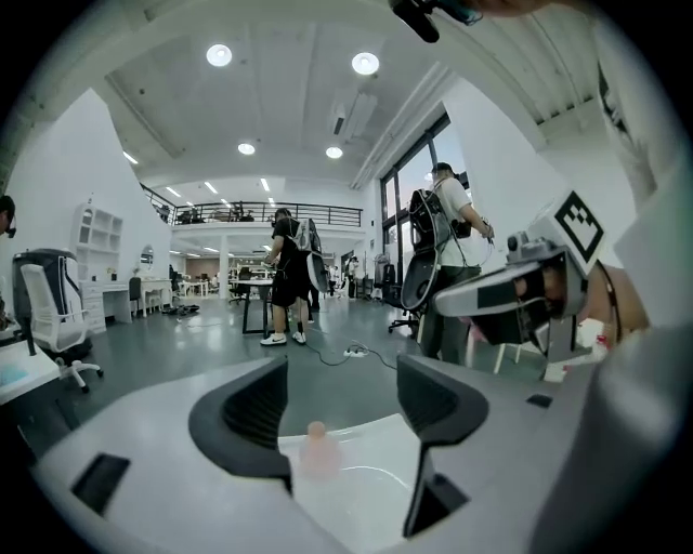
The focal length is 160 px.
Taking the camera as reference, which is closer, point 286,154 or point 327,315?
point 327,315

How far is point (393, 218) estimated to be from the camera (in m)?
5.134

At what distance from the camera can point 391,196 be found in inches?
209.27

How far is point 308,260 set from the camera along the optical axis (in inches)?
65.19

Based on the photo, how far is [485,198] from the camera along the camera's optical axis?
76.30 inches

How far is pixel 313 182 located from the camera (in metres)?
6.242

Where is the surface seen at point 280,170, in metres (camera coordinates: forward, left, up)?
(5.735, 2.633, 4.347)

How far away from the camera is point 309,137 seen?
460.7cm

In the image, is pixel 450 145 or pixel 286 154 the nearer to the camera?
pixel 450 145

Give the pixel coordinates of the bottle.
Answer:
[315, 450]

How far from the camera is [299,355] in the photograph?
163.5 cm

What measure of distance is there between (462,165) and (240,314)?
223.44 inches

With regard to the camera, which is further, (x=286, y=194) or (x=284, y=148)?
(x=286, y=194)

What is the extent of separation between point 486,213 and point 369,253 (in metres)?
4.271

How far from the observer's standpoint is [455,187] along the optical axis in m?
0.997

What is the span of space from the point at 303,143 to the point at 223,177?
390.7 cm

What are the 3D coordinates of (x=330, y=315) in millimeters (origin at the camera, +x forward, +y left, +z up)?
(3555, 328, -862)

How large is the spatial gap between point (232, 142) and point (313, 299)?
20.736 ft
